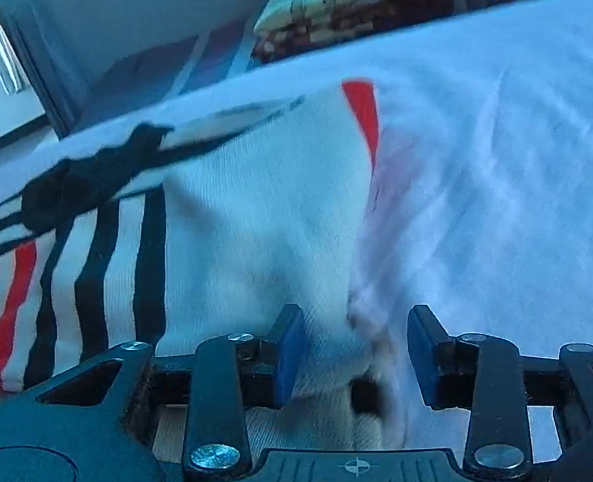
Depth of the spot at pixel (581, 283) from the viewer in millimeters?
161
100 millimetres — is the spot at pixel (466, 279) closer than that to the camera?
no
how far the spot at pixel (466, 279) from the spot at pixel (255, 166)
Give it in millimeters.
137
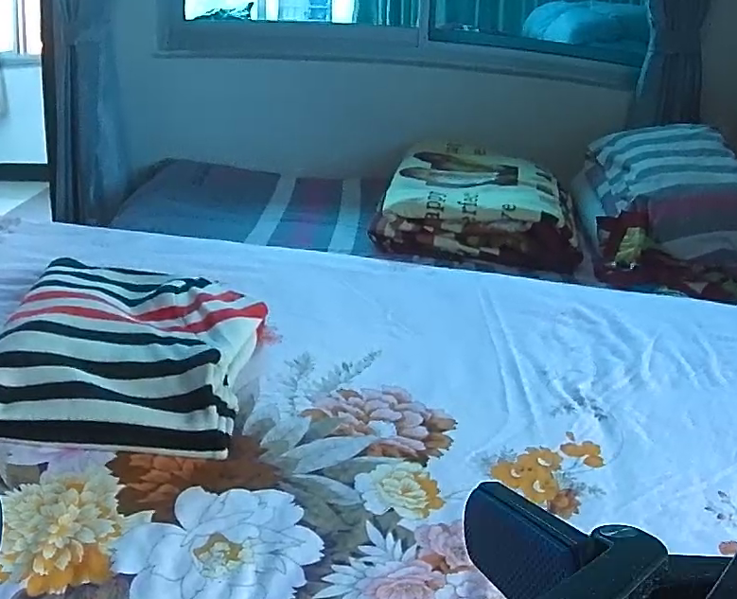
Depth of the spot at pixel (558, 416) from the viewer in millimeters?
599
200 millimetres — is the spot at pixel (65, 595) closer than that to the camera?
no
how far the spot at pixel (434, 100) from the spot at pixel (65, 595)
Give it in millimeters.
2083
